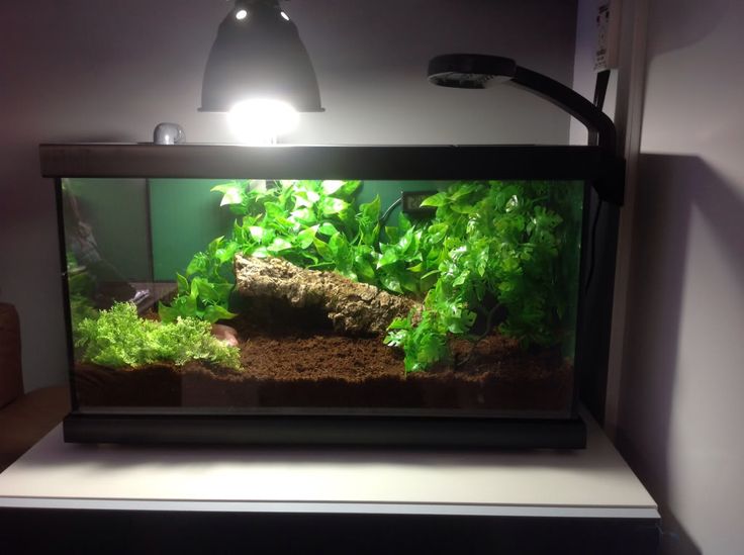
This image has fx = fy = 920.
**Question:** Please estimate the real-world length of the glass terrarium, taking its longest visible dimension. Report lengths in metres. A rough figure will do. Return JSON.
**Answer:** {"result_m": 0.61}

